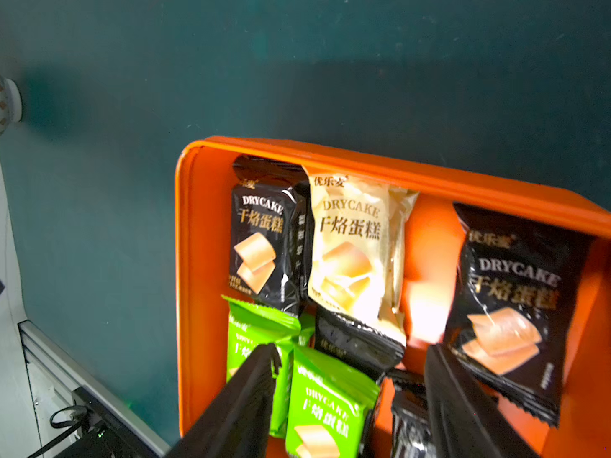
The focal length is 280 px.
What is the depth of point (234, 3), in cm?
18.8
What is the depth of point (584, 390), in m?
0.107
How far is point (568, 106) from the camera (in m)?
0.114
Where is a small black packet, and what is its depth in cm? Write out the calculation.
Position in the image: (347, 339)
Endpoints: (316, 323), (395, 365)
Apparent span = √((395 - 316)² + (365 - 323)²) = 89 px
Actual span ≈ 4.7 cm
Depth = focal length × actual span / apparent span = 280 × 4.7 / 89 = 14.8 cm
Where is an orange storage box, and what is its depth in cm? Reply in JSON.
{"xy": [607, 358], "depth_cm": 9.7}
